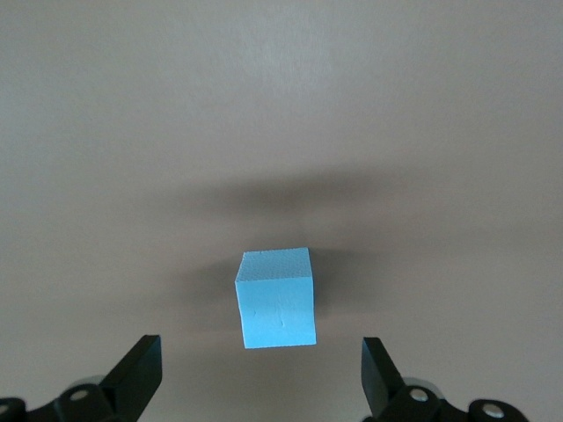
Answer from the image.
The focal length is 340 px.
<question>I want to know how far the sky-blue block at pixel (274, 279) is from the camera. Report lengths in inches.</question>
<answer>~10.0 in</answer>
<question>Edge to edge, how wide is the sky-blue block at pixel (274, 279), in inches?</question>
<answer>~2.2 in</answer>
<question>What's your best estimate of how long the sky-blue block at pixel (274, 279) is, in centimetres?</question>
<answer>~8.0 cm</answer>
